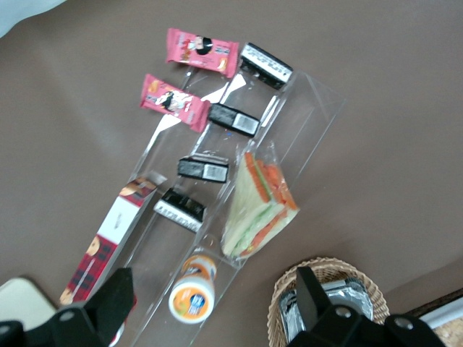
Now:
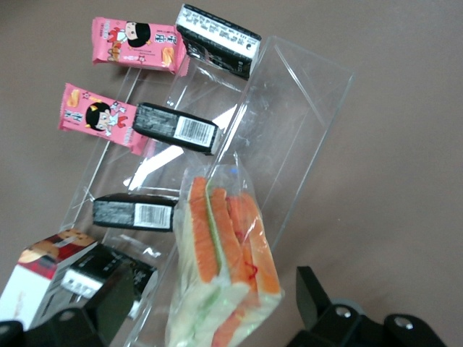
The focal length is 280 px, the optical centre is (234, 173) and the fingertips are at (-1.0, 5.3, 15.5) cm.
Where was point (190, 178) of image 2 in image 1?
[241, 152]
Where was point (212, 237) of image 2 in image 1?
[263, 185]
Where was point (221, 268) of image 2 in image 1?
[271, 198]
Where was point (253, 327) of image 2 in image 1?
[277, 231]
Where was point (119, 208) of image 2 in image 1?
[194, 166]
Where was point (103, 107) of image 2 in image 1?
[174, 95]
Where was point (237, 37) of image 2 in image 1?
[278, 67]
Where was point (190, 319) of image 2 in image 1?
[249, 223]
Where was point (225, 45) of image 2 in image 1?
[270, 72]
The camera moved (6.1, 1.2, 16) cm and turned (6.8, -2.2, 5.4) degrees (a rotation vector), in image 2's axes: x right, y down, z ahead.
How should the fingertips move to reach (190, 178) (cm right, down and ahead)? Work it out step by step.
Match in image 1: (241, 152)
Lens distortion: small
Corrected for the turn = (241, 152) rotated by (-6.8, 2.2, -5.4) degrees = (251, 184)
Disparity in x = 251 − 190 = 61 px
Pixels from centre = 251 − 234 = 17 px
Depth = (focal length × move right − pixels from centre × move ahead) ÷ disparity = (280 × 6.1 − 17 × 16) ÷ 61 = (1708 − 272) ÷ 61 = 1436 ÷ 61 = 23.5 cm
Right of the camera = (x − centre x) × depth ÷ focal length = (190 − 234) × 23.5 ÷ 280 = -3.7 cm
Down from the camera = (y − centre y) × depth ÷ focal length = (178 − 173) × 23.5 ÷ 280 = 0.4 cm
Offset = (right, down, depth) − fingertips = (-3.7, 0.4, 23.5) − (-1.0, 5.3, 15.5) = (-2.7, -4.9, 8.0) cm
Would the fingertips close on that exact spot? no
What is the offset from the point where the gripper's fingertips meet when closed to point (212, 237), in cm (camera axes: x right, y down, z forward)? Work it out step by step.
Match in image 1: (263, 185)
Lens distortion: small
Corrected for the turn = (263, 185) rotated by (-6.8, 2.2, -5.4) degrees = (277, 215)
Disparity in x = 277 − 212 = 65 px
Pixels from centre = 277 − 234 = 43 px
Depth = (focal length × move right − pixels from centre × move ahead) ÷ disparity = (280 × 6.1 − 43 × 16) ÷ 65 = (1708 − 688) ÷ 65 = 1020 ÷ 65 = 15.7 cm
Right of the camera = (x − centre x) × depth ÷ focal length = (212 − 234) × 15.7 ÷ 280 = -1.2 cm
Down from the camera = (y − centre y) × depth ÷ focal length = (237 − 173) × 15.7 ÷ 280 = 3.6 cm
Offset = (right, down, depth) − fingertips = (-1.2, 3.6, 15.7) − (-1.0, 5.3, 15.5) = (-0.2, -1.7, 0.2) cm
Would the fingertips close on that exact spot? maybe
